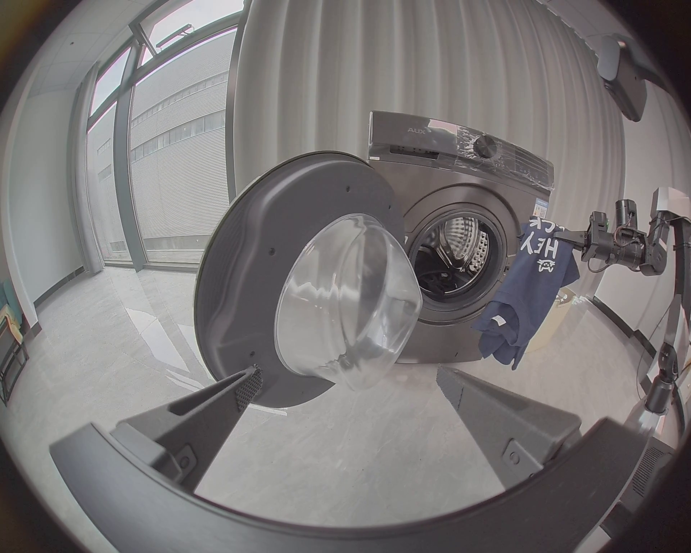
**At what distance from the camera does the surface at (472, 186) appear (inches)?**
15.6

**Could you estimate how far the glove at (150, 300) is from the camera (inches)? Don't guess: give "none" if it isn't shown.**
none

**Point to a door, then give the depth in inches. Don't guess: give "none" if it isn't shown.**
(252, 238), 6.1 inches

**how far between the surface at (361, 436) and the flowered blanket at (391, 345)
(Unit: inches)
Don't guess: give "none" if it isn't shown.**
none

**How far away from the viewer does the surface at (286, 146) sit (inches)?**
31.0

